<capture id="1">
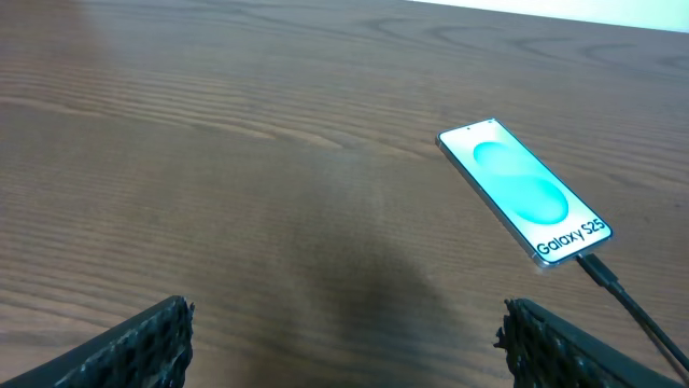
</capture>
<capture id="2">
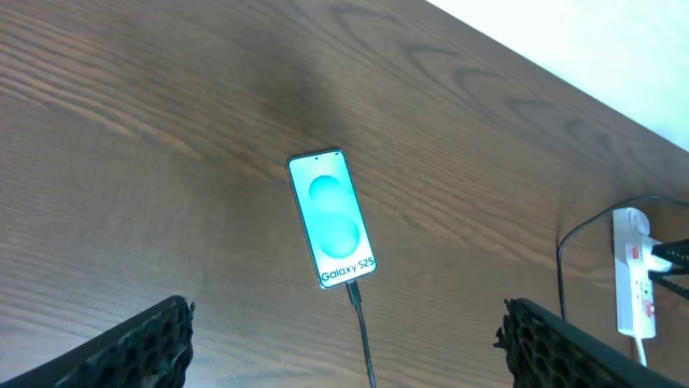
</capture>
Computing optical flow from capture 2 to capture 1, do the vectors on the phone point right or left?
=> Right
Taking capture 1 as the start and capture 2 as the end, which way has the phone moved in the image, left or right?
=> Left
